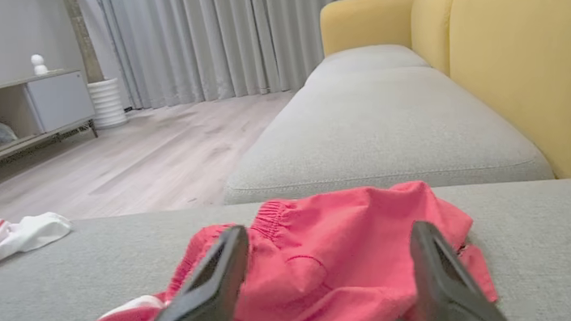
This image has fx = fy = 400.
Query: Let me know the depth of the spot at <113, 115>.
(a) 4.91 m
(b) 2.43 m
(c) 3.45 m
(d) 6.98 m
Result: (c)
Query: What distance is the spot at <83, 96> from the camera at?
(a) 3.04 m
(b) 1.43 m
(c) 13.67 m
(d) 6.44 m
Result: (a)
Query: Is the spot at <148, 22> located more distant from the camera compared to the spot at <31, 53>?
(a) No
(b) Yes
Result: (b)
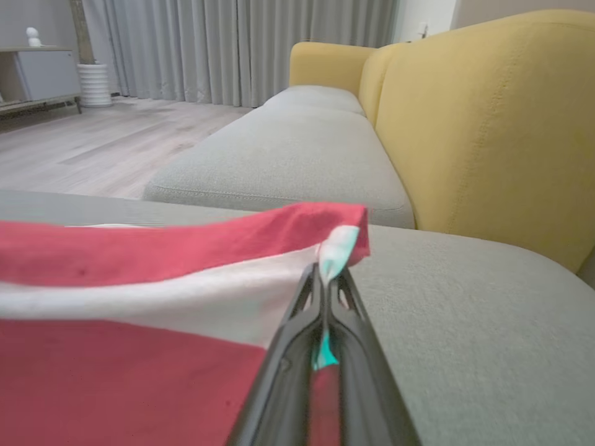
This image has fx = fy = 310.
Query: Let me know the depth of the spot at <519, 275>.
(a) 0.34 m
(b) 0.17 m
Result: (a)
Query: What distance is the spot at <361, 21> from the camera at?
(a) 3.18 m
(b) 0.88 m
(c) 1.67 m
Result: (a)
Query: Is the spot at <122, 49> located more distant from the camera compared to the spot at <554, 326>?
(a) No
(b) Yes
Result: (b)
